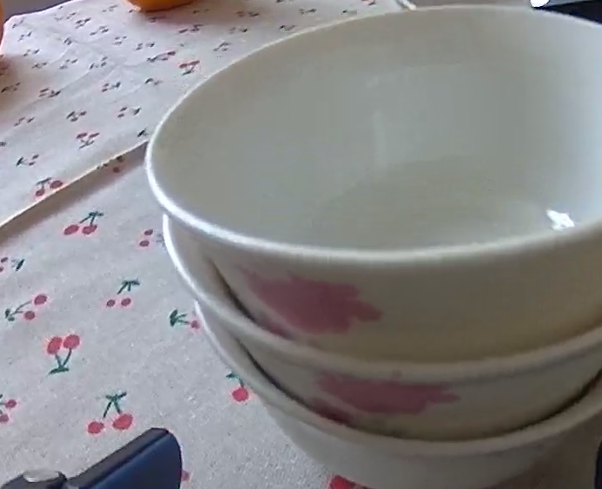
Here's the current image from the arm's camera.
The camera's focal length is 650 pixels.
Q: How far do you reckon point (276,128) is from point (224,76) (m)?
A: 0.020 m
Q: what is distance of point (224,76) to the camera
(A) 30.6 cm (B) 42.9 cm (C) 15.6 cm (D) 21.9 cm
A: (C) 15.6 cm
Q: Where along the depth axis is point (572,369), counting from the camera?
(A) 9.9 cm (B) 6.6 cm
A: (A) 9.9 cm
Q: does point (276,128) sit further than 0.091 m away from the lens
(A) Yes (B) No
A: (A) Yes
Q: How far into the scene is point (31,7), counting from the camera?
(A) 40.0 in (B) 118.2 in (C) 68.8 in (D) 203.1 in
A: (A) 40.0 in
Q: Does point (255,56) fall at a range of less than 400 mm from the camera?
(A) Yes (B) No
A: (A) Yes
